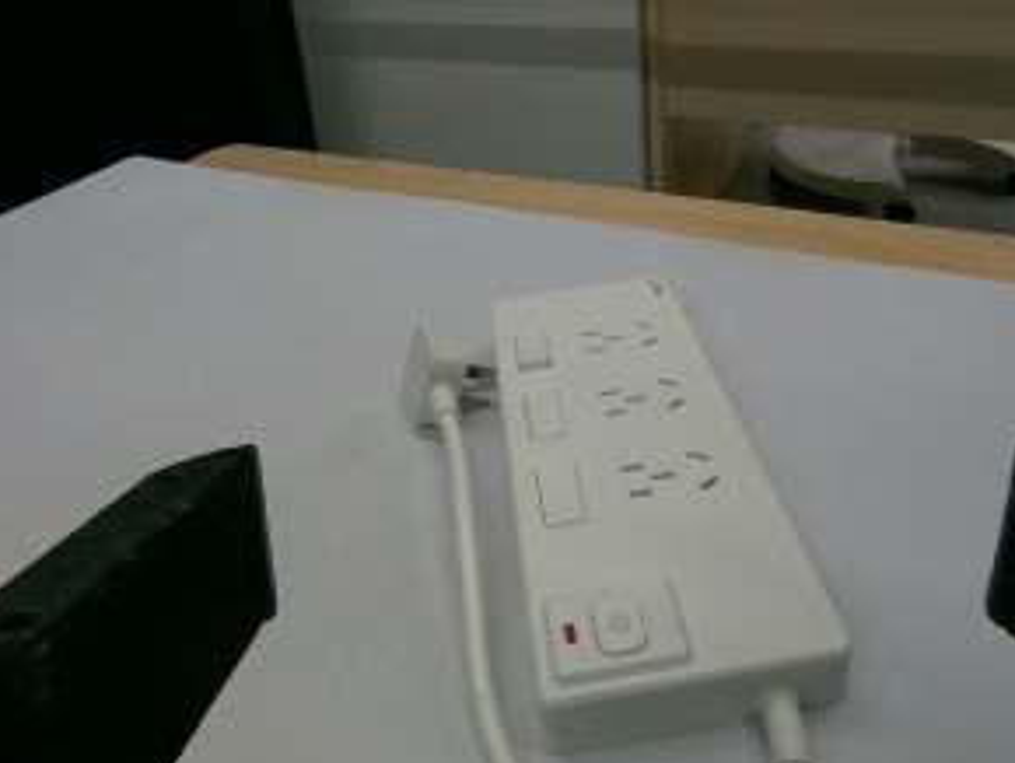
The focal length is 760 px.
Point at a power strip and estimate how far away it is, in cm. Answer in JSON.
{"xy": [680, 607], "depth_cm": 21.7}
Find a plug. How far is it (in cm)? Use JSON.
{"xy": [439, 365], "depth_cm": 31.1}
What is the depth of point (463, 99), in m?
1.672
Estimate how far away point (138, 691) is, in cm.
6.9
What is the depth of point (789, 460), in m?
0.295
